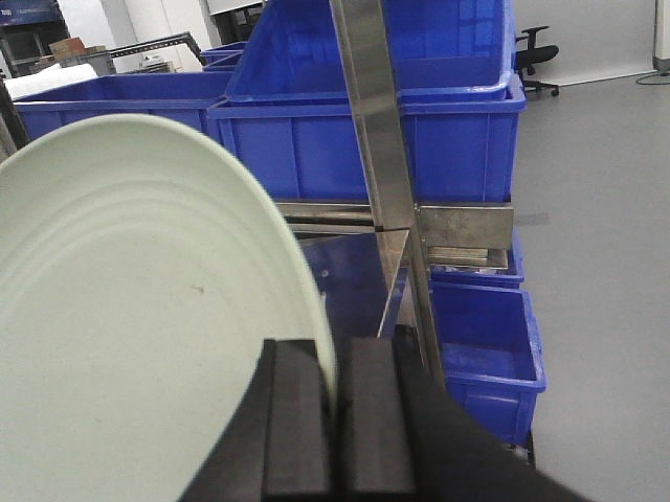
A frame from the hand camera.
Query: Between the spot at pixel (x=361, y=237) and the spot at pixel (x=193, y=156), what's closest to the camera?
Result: spot at pixel (x=193, y=156)
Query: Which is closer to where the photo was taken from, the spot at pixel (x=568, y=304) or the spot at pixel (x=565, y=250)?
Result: spot at pixel (x=568, y=304)
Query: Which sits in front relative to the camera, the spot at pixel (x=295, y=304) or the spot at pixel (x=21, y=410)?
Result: spot at pixel (x=295, y=304)
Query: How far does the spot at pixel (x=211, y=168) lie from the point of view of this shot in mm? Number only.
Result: 154
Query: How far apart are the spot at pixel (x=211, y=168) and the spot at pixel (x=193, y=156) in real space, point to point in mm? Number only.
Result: 8
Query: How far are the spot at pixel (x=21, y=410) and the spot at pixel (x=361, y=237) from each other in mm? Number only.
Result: 592
